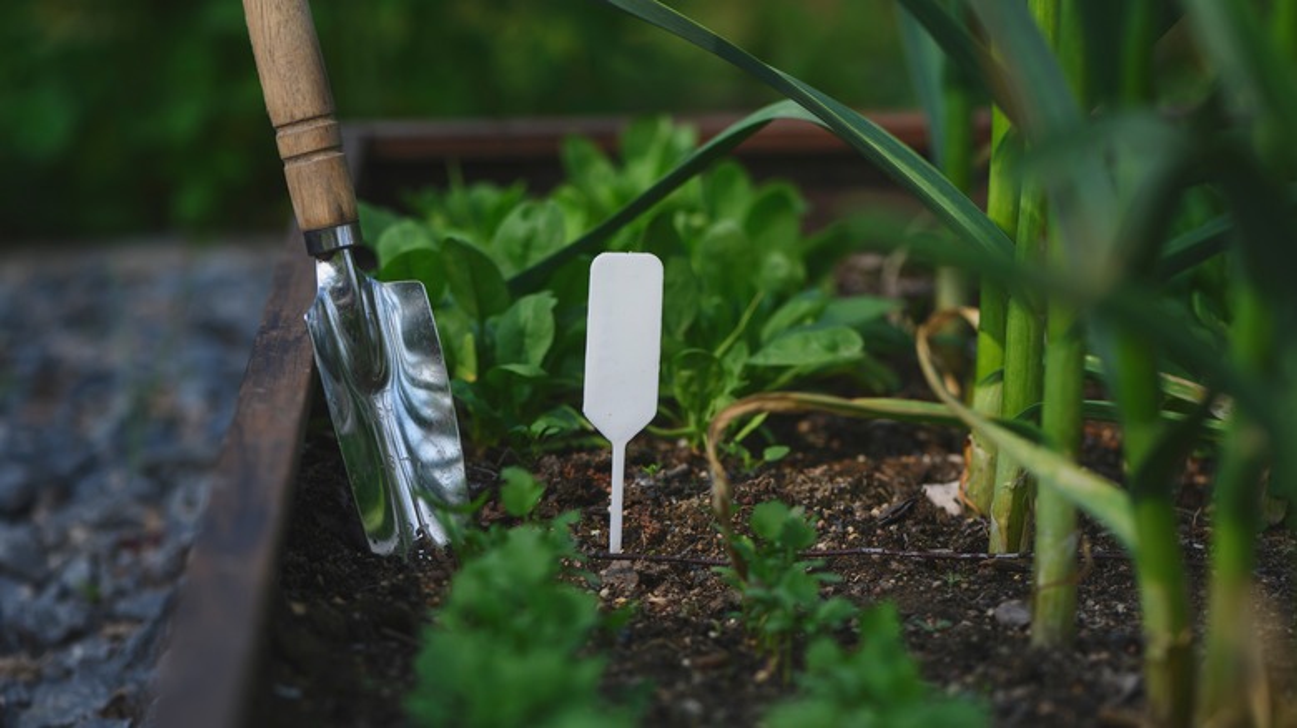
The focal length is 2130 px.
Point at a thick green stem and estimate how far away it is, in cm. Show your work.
Position in the image: (991, 314)
Endpoints: (978, 507), (1005, 115)
Apparent span = √((1005 - 978)² + (507 - 115)²) = 393 px
Real span ≈ 20.6 cm
Depth = focal length · real span / apparent span = 2130 · 20.6 / 393 = 111.6 cm
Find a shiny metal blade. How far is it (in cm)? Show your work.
Position in the image: (386, 403)
Endpoints: (346, 250), (419, 536)
Apparent span = √((419 - 346)² + (536 - 250)²) = 295 px
Real span ≈ 15.4 cm
Depth = focal length · real span / apparent span = 2130 · 15.4 / 295 = 111.2 cm
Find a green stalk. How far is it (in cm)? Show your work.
Position in the image: (1236, 536)
Endpoints: (1223, 722), (1252, 293)
Apparent span = √((1252 - 1223)² + (722 - 293)²) = 430 px
Real span ≈ 17.2 cm
Depth = focal length · real span / apparent span = 2130 · 17.2 / 430 = 85.2 cm
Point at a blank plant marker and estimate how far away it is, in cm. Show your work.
Position in the image: (622, 359)
Endpoints: (612, 552), (629, 253)
Apparent span = √((629 - 612)² + (552 - 253)²) = 299 px
Real span ≈ 15.1 cm
Depth = focal length · real span / apparent span = 2130 · 15.1 / 299 = 107.6 cm
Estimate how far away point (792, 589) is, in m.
0.936
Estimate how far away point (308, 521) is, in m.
1.087
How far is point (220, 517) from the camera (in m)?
0.903
